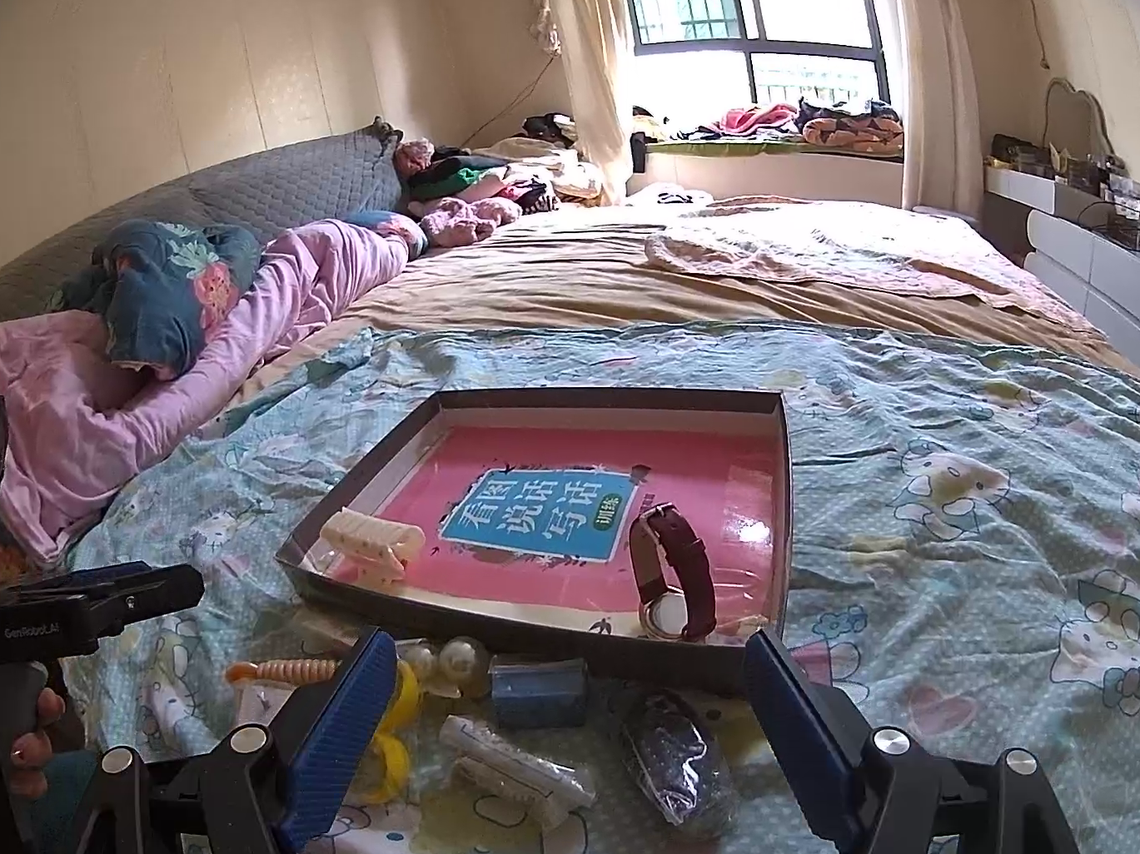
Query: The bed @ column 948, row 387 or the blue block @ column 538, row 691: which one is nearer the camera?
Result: The blue block.
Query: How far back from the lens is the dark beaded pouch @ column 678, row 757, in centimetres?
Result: ~17.4 centimetres.
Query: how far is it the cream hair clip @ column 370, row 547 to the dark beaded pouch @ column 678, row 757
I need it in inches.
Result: ~8.3 inches.
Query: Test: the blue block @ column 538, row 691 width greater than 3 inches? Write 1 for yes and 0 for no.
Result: 0
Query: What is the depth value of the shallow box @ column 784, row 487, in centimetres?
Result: ~28.1 centimetres.
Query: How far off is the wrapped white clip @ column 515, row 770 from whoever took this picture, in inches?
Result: ~7.2 inches.
